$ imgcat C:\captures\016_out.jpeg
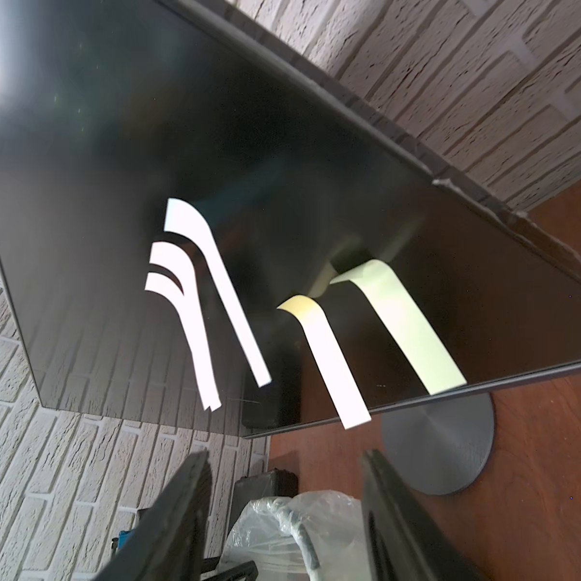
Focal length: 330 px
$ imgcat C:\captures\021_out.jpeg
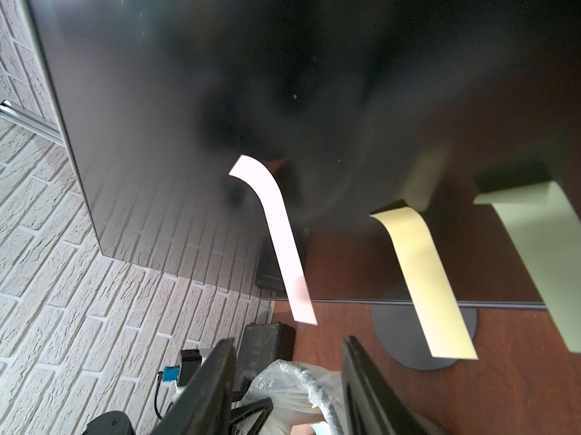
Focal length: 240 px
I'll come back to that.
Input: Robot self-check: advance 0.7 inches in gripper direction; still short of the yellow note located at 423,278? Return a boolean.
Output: True
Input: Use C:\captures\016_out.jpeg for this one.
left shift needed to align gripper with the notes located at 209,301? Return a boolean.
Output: True
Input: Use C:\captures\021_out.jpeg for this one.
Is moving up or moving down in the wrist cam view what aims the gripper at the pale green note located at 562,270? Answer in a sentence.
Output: In image space, the end effector points at the pale green note located at 562,270 after moving up.
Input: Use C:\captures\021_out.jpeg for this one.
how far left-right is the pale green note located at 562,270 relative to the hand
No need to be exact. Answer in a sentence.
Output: The left/right gap between the gripper fingers and the pale green note located at 562,270 measures 4 inches right.
